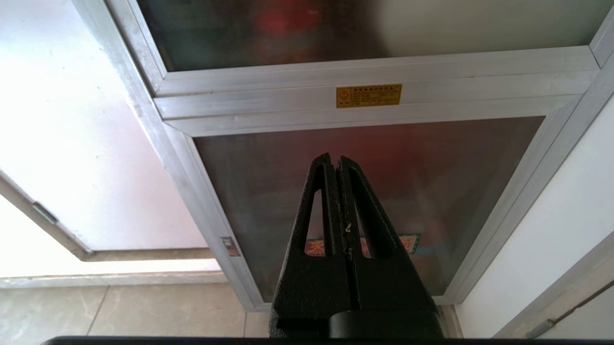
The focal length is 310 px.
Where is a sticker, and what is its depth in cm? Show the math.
Location: (374, 95)
Opposite edges: (336, 97), (400, 94)
Size in the image = √((400 − 336)² + (97 − 94)²) = 64 px
True size ≈ 9.0 cm
Distance from the camera = focal length × true size / size in the image = 310 × 9.0 / 64 = 43.6 cm
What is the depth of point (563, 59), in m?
0.399
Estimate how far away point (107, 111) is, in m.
0.732
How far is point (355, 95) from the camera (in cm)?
43.6
